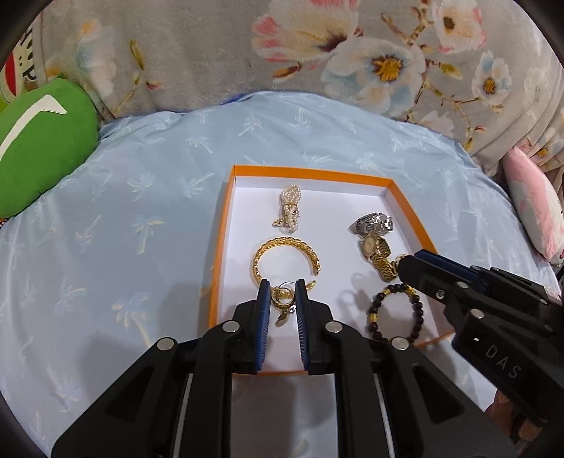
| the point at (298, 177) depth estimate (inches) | 9.9 |
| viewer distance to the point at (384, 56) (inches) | 10.9 |
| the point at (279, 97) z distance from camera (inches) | 13.9 |
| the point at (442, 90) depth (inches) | 12.4 |
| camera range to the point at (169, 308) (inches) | 5.8 |
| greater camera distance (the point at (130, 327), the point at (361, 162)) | point at (361, 162) |
